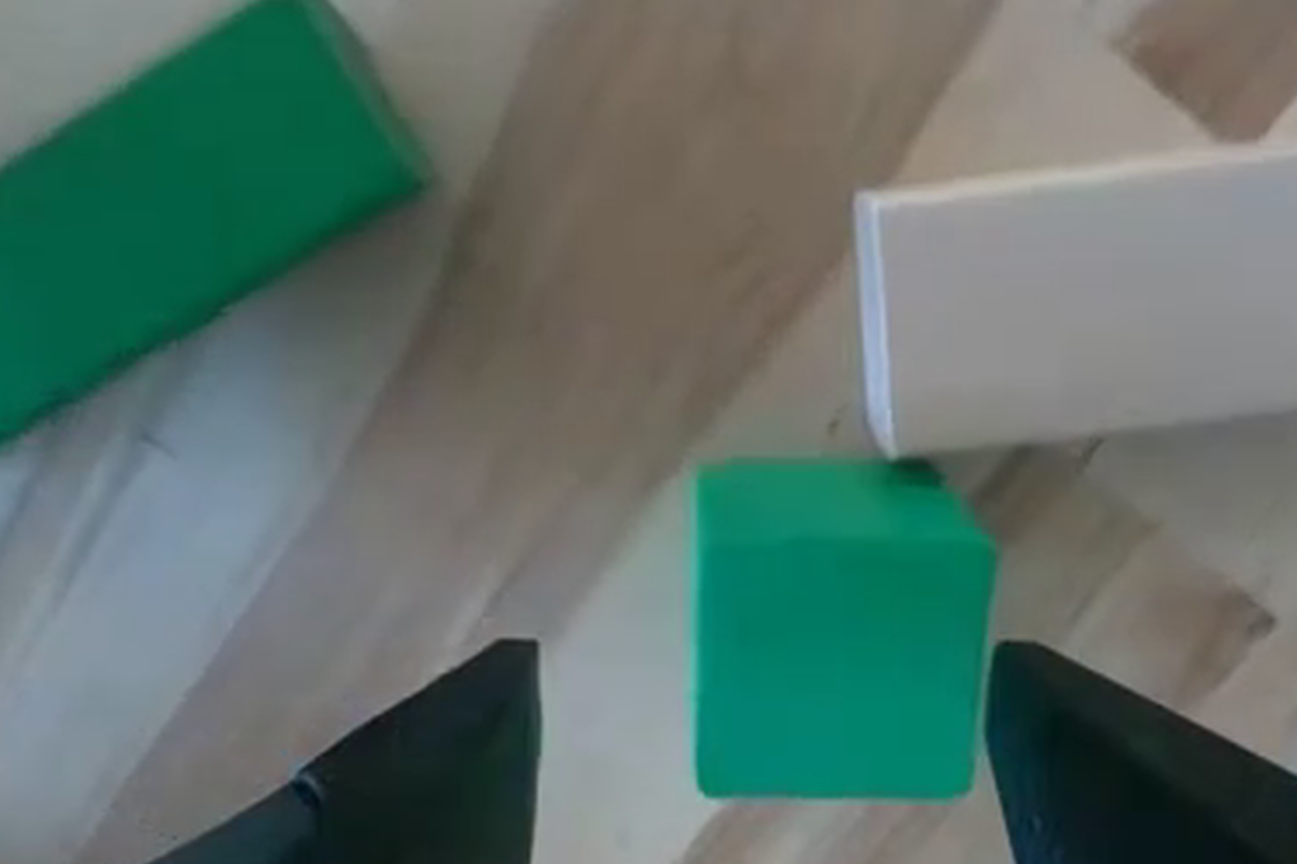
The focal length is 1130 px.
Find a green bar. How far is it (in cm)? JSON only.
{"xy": [88, 237], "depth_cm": 11.9}
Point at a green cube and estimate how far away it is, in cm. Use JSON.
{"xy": [840, 622], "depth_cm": 11.5}
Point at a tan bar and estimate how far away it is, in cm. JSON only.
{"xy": [1153, 282], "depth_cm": 12.5}
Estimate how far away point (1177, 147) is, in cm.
13.0
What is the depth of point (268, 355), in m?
0.138
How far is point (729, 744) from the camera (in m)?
0.119
